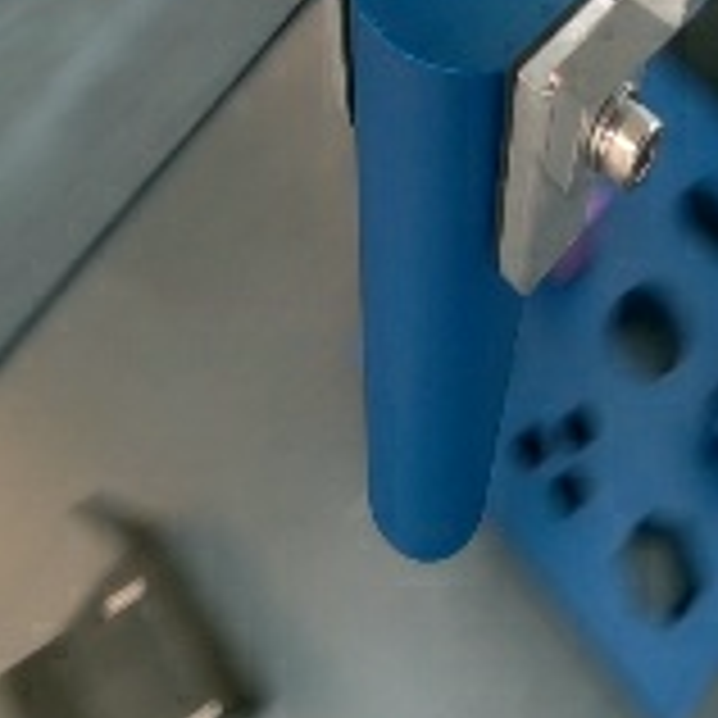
Prompt: Depth order question: does the point at [224, 538] come after the point at [415, 129] going away from the camera? (Y/N)
Response: Y

Prompt: Is the point at [683, 184] or is the point at [24, 61] the farther one from the camera? Reply in plain English.
Response: Probably the point at [24, 61].

Prompt: dist the point at [24, 61] to the point at [688, 93], in centimetres? Reply in plain English.
Response: Best guess: 44.0 cm.

Prompt: What's the distance to the point at [688, 93] from the camera position, in centimetres? Reply in plain English.
Response: That's 41.5 cm.

Prompt: Could you estimate how far the point at [406, 656] is from the camera, in centimetres? Reply in plain English.
Response: Its depth is about 42.8 cm.

